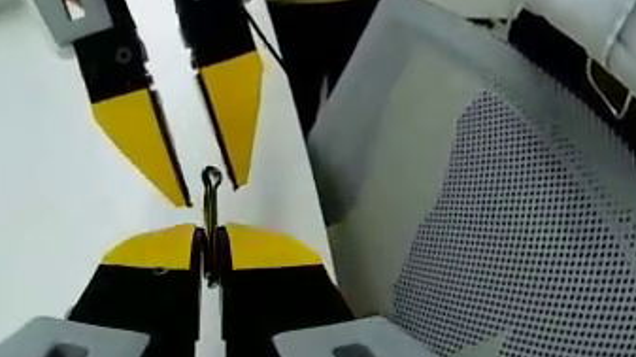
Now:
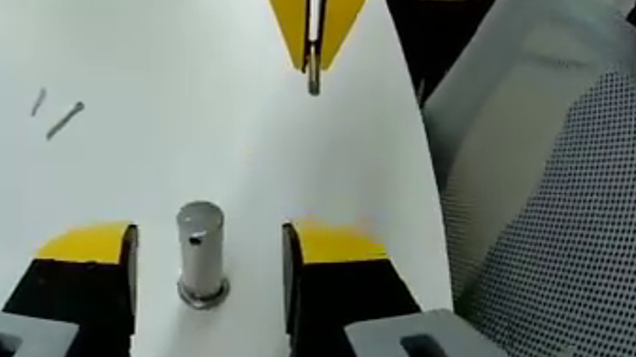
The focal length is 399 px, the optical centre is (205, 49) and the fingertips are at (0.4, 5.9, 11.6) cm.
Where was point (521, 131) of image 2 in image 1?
[411, 153]
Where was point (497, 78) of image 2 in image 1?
[383, 101]
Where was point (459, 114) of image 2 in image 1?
[348, 140]
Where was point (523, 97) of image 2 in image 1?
[409, 123]
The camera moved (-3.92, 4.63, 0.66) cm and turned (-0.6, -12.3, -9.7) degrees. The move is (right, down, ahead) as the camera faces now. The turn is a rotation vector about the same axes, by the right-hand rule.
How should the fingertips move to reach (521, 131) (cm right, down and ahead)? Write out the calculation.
Match in image 1: (411, 153)
Lens distortion: large, but it mostly cancels out here
Without the rotation = (411, 153) rotated by (0.6, 12.3, 9.7) degrees = (509, 209)
Shift in y = 209 − 131 = 78 px
Pixels from centre = 209 − 49 = 160 px
Depth = (focal length × move down − pixels from centre × move ahead) / shift = (399 × 4.63 − 160 × 0.66) / 78 = (1847.37 − 105.6) / 78 = 1741.77 / 78 = 22.3 cm
Right of the camera ≈ 23.4 cm
Down from the camera ≈ 6.0 cm
From the fingertips = (right, down, depth) − fingertips = (23.4, 6.0, 22.3) − (0.4, 5.9, 11.6) = (23.0, 0.1, 10.7) cm
Between the fingers? no
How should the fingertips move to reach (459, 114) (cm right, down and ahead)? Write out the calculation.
Match in image 1: (348, 140)
Lens distortion: large, but it mostly cancels out here
Without the rotation = (348, 140) rotated by (0.6, 12.3, 9.7) degrees = (434, 178)
Shift in y = 178 − 114 = 64 px
Pixels from centre = 178 − 49 = 129 px
Depth = (focal length × move down − pixels from centre × move ahead) / shift = (399 × 4.63 − 129 × 0.66) / 64 = (1847.37 − 85.14) / 64 = 1762.23 / 64 = 27.5 cm
Right of the camera ≈ 20.7 cm
Down from the camera ≈ 5.2 cm
From the fingertips = (right, down, depth) − fingertips = (20.7, 5.2, 27.5) − (0.4, 5.9, 11.6) = (20.3, -0.7, 15.9) cm
Between the fingers? no
